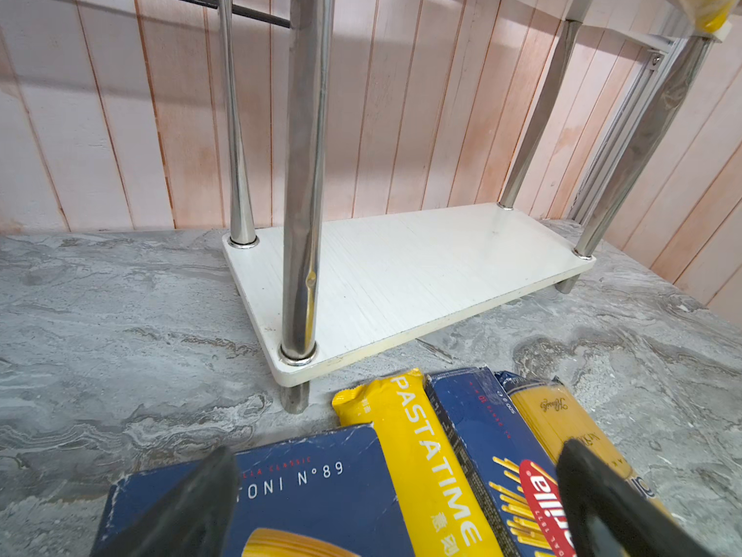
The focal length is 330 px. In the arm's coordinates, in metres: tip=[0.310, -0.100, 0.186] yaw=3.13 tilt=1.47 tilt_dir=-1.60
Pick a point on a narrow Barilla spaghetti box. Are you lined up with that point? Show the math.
Narrow Barilla spaghetti box: pixel (490, 453)
Spot straight below the gripper: below the image
Gap right in the image ≈ 0.101 m
Gap up in the image ≈ 0.091 m
Image right, in the arm's axes = (cos(yaw), sin(yaw)) = (cos(3.13), sin(3.13)) = (-1.000, 0.012)
Image up, in the arm's axes = (-sin(yaw), cos(yaw)) = (-0.012, -1.000)
Move = gap right × image right + gap up × image up = 0.101 × (-1.000, 0.012) + 0.091 × (-0.012, -1.000) = (-0.102, -0.090) m
Target = tip + move = (0.310, -0.100) + (-0.102, -0.090) = (0.208, -0.190) m
Length of the move = √((-0.102)² + (-0.090)²) = 0.136 m
Lined up (within 0.02 m)? 0.136 ≥ 0.02, so no
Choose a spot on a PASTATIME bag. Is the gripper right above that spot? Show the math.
PASTATIME bag: pixel (434, 468)
Spot straight below the gripper: below the image
Gap right in the image ≈ 0.054 m
Gap up in the image ≈ 0.078 m
Image right, in the arm's axes = (cos(yaw), sin(yaw)) = (cos(3.13), sin(3.13)) = (-1.000, 0.012)
Image up, in the arm's axes = (-sin(yaw), cos(yaw)) = (-0.012, -1.000)
Move = gap right × image right + gap up × image up = 0.054 × (-1.000, 0.012) + 0.078 × (-0.012, -1.000) = (-0.055, -0.077) m
Target = tip + move = (0.310, -0.100) + (-0.055, -0.077) = (0.255, -0.177) m
Length of the move = √((-0.055)² + (-0.077)²) = 0.095 m
Lined up (within 0.02 m)? 0.095 ≥ 0.02, so no
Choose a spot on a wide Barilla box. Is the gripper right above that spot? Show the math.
Wide Barilla box: pixel (302, 504)
Spot straight below the gripper: below the image
Gap right in the image ≈ -0.031 m
Gap up in the image ≈ 0.036 m
Image right, in the arm's axes = (cos(yaw), sin(yaw)) = (cos(3.13), sin(3.13)) = (-1.000, 0.012)
Image up, in the arm's axes = (-sin(yaw), cos(yaw)) = (-0.012, -1.000)
Move = gap right × image right + gap up × image up = -0.031 × (-1.000, 0.012) + 0.036 × (-0.012, -1.000) = (0.031, -0.036) m
Target = tip + move = (0.310, -0.100) + (0.031, -0.036) = (0.341, -0.136) m
Length of the move = √(0.031² + (-0.036)²) = 0.048 m
Lined up (within 0.02 m)? 0.048 ≥ 0.02, so no
